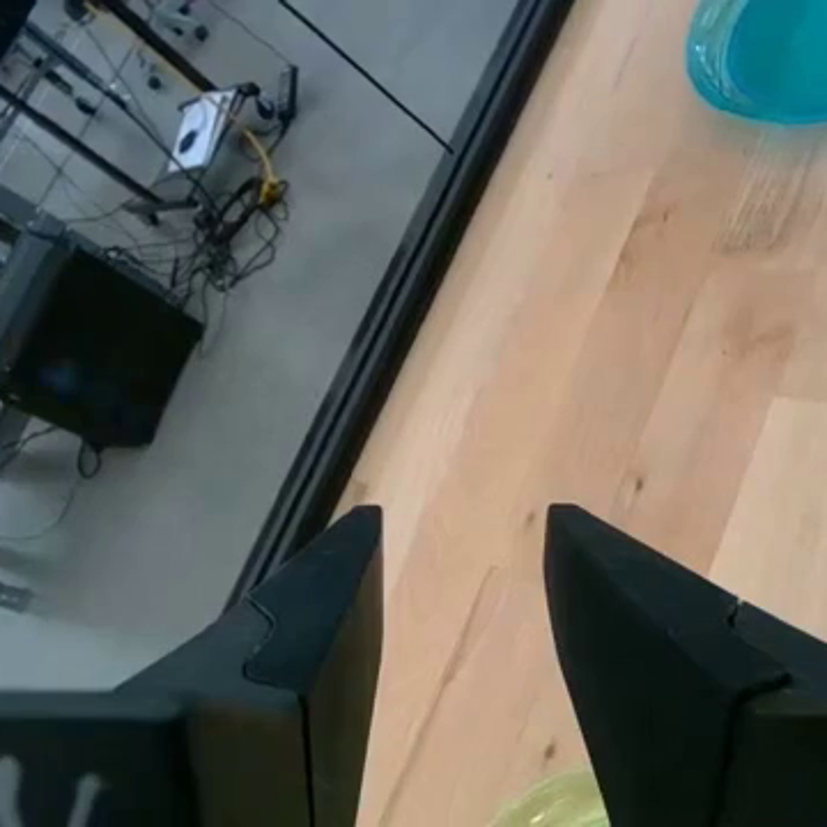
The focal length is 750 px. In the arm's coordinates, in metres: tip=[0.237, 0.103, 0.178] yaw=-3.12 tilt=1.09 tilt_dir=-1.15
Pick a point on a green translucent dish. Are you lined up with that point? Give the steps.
Green translucent dish: at (798, 60)
Going straight down, the gripper lands at: (785, 754)
Offset right in the picture ~ 0.090 m
Offset up in the picture ~ 0.289 m
Picture right, in the arm's axes = (cos(yaw), sin(yaw)) = (cos(-3.12), sin(-3.12)) = (-1.000, -0.022)
Picture up, in the arm's axes = (-sin(yaw), cos(yaw)) = (0.022, -1.000)
Move = offset right * picture right + offset up * picture up = 0.090 * (-1.000, -0.022) + 0.289 * (0.022, -1.000) = (-0.084, -0.291) m
Goal = tip + move = (0.237, 0.103) + (-0.084, -0.291) = (0.153, -0.188) m
Length of the move = sqrt((-0.084)**2 + (-0.291)**2) = 0.303 m
Lined up (within 0.02 m)? 0.303 >= 0.02, so no
